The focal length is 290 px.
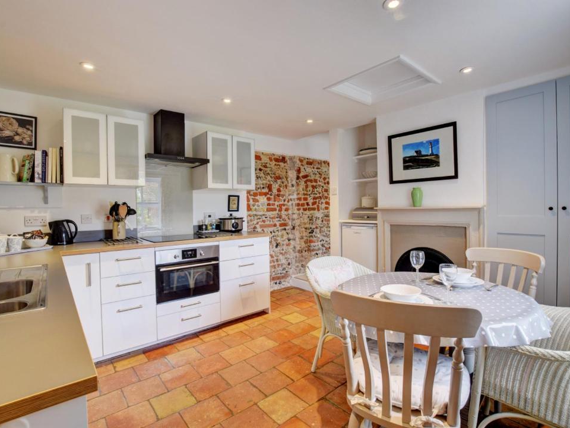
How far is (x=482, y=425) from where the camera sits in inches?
48.4

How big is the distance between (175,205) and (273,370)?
2.07 m

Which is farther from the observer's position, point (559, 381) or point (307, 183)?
point (307, 183)

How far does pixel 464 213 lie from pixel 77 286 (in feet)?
11.3

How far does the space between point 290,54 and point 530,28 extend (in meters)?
1.47

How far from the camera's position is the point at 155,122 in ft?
10.0

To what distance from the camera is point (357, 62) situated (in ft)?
6.94

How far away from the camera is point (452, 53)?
6.72 feet

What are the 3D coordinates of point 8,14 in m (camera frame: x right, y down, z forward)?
(-1.46, -1.05, 1.50)

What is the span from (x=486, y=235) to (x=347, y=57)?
2.12 meters

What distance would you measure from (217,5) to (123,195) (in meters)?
2.12

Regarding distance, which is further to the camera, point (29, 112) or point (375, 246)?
point (375, 246)

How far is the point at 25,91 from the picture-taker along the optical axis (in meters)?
2.46

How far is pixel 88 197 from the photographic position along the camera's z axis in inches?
108

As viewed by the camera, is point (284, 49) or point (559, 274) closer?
point (284, 49)

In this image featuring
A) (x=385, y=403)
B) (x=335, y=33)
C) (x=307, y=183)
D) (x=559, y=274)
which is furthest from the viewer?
(x=307, y=183)

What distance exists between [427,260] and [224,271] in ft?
7.15

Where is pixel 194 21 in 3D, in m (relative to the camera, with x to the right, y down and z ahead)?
(-0.51, -1.09, 1.62)

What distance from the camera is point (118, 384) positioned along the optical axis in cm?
199

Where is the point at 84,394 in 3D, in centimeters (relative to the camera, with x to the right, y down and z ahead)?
(-40, 36, 57)

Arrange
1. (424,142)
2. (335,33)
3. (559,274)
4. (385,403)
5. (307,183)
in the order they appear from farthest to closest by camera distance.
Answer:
(307,183) > (424,142) > (559,274) > (335,33) > (385,403)

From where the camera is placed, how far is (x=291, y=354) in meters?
2.35

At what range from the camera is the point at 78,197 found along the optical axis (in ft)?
8.81
